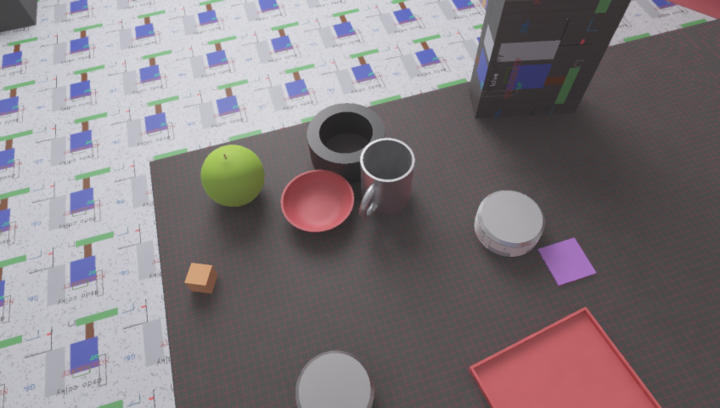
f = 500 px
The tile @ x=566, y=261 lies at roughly 63.7 centimetres from the camera.
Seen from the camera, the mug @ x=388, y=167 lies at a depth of 70.1 centimetres.
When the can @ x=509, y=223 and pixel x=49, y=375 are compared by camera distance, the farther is pixel x=49, y=375.
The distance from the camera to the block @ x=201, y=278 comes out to 61.0 centimetres.
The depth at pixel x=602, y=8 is 60.8 centimetres.
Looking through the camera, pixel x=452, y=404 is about 55.2 centimetres away.
